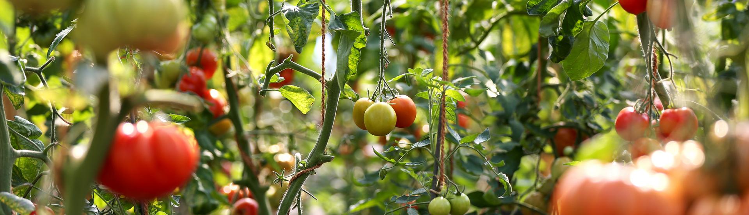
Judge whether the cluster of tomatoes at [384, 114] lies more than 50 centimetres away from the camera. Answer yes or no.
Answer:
Yes.
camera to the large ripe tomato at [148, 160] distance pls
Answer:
About 70.2 centimetres.
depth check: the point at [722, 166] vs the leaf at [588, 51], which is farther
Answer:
The leaf at [588, 51].
